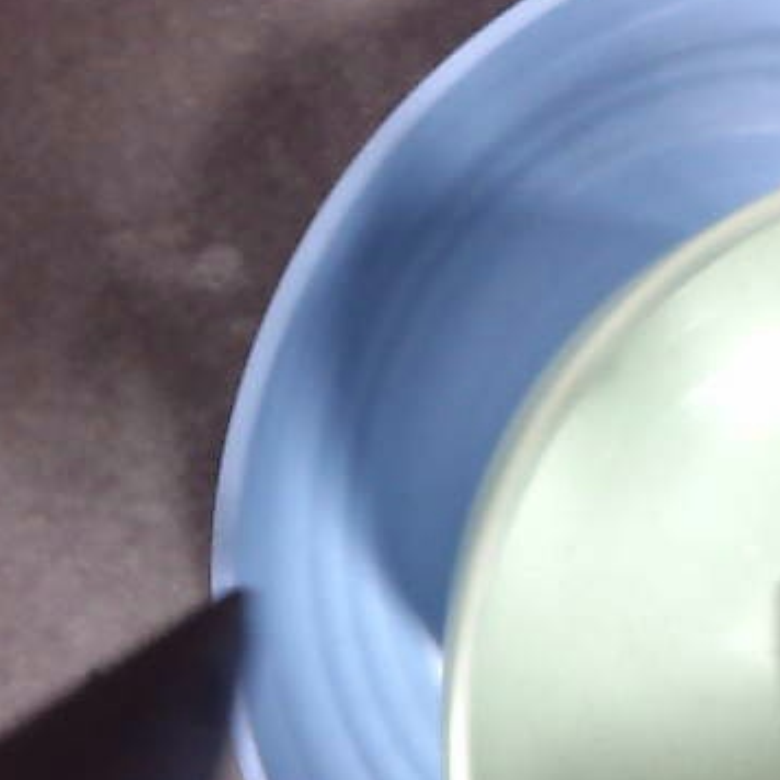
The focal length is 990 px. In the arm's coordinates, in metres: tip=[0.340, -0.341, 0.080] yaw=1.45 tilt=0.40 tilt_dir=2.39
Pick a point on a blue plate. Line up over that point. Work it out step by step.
Blue plate: pixel (737, 53)
Going straight down, the gripper lands at: (462, 536)
Offset right in the image ≈ 0.047 m
Offset up in the image ≈ 0.081 m
Image right, in the arm's axes = (cos(yaw), sin(yaw)) = (cos(1.45), sin(1.45)) = (0.121, 0.993)
Image up, in the arm's axes = (-sin(yaw), cos(yaw)) = (-0.993, 0.121)
Move = offset right · image right + offset up · image up = 0.047 · (0.121, 0.993) + 0.081 · (-0.993, 0.121) = (-0.075, 0.056) m
Goal = tip + move = (0.340, -0.341) + (-0.075, 0.056) = (0.265, -0.285) m
Length of the move = √((-0.075)² + 0.056²) = 0.094 m
Already lined up (within 0.02 m)? 0.094 ≥ 0.02, so no
